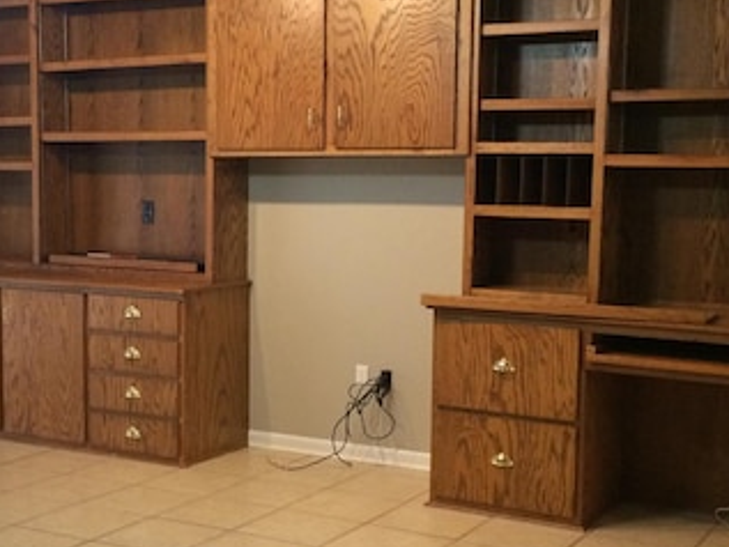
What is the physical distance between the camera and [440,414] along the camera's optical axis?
4.71 meters

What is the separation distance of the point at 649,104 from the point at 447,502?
1787mm

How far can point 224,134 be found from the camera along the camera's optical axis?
532cm

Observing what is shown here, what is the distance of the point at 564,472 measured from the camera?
14.7 ft

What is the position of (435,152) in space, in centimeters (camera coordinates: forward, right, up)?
(489, 29, 50)

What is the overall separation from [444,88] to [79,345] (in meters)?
2.12

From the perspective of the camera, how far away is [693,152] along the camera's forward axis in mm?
4692

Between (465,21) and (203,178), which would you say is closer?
(465,21)

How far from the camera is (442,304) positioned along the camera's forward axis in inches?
182

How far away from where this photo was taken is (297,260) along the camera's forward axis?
5.55 meters

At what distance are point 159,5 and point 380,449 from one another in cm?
244

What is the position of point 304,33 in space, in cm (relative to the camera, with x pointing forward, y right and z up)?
(510, -27, 106)

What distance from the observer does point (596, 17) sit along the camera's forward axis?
4.66 m

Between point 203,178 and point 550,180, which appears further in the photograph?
point 203,178

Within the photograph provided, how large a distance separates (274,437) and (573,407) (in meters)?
1.75

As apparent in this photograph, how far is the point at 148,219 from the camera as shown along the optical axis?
19.3ft

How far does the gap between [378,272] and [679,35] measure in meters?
1.64

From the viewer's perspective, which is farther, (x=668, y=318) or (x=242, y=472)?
(x=242, y=472)

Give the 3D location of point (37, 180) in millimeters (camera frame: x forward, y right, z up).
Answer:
(5831, -1684, 482)

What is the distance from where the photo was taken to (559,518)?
4.52 m

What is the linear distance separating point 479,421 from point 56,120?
280 centimetres
